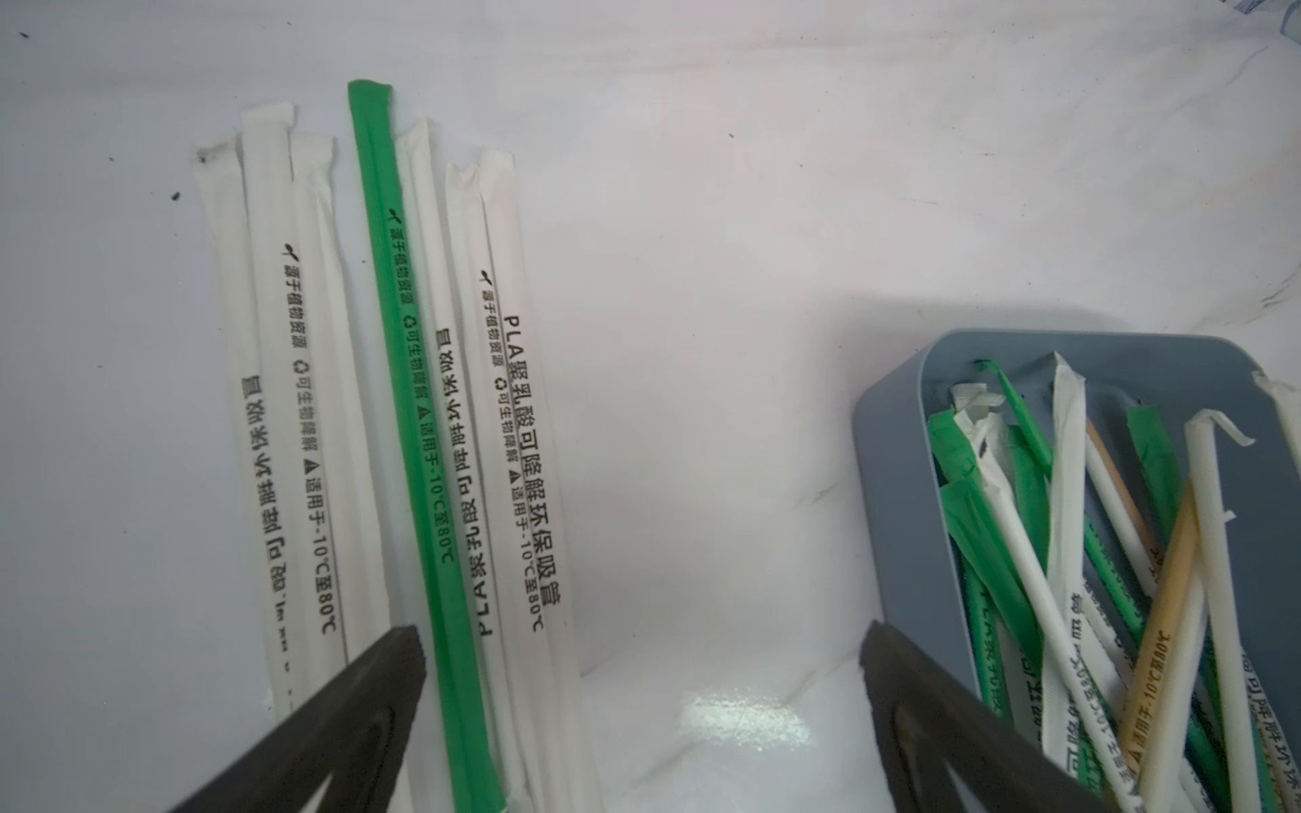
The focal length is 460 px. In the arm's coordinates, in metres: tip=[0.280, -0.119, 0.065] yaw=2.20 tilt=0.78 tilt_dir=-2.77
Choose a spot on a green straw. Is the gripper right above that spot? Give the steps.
Green straw: at (422, 472)
Where the gripper would land: (603, 614)
Gap right in the picture ≈ -0.058 m
Gap up in the picture ≈ 0.041 m
Picture right, in the arm's axes = (cos(yaw), sin(yaw)) = (cos(2.20), sin(2.20)) = (-0.589, 0.808)
Picture up, in the arm's axes = (-sin(yaw), cos(yaw)) = (-0.808, -0.589)
Move = gap right * picture right + gap up * picture up = -0.058 * (-0.589, 0.808) + 0.041 * (-0.808, -0.589) = (0.001, -0.071) m
Target = tip + move = (0.280, -0.119) + (0.001, -0.071) = (0.281, -0.190) m
Distance to move = sqrt(0.001^2 + (-0.071)^2) = 0.071 m
Lined up (within 0.02 m)? 0.071 >= 0.02, so no
